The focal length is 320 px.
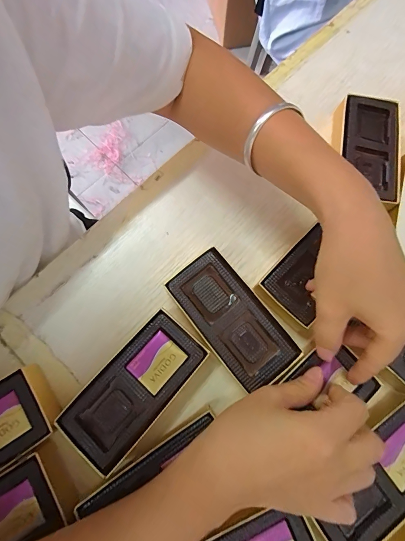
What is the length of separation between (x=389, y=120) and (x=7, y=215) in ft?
1.166

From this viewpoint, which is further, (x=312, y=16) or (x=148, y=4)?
(x=312, y=16)

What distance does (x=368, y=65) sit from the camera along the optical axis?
36.1 centimetres

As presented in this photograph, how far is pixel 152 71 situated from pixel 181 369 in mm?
226

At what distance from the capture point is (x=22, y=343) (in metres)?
0.291

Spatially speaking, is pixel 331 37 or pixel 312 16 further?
pixel 312 16

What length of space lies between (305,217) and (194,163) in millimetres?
125

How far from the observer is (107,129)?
1.134 m

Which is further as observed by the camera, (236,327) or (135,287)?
(135,287)

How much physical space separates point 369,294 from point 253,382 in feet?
0.367

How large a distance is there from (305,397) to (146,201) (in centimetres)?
22.3

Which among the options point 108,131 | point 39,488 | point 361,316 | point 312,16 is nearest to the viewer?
point 361,316

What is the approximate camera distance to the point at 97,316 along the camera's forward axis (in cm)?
30.1

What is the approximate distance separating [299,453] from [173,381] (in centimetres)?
10.2

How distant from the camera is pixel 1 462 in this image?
0.246 m

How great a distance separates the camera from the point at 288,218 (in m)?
0.323

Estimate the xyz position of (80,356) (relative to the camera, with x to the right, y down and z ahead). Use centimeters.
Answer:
(-10.7, 7.4, 29.1)

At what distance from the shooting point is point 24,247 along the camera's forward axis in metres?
0.263

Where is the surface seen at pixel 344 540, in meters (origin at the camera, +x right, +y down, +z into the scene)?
(0.098, 0.186, 0.241)

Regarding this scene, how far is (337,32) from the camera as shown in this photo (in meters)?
0.375

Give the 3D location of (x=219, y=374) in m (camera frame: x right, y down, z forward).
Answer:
(0.015, 0.090, 0.292)

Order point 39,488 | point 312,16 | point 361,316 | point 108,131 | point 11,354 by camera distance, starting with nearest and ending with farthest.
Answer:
point 361,316 < point 39,488 < point 11,354 < point 312,16 < point 108,131

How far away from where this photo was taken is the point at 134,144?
1.140m
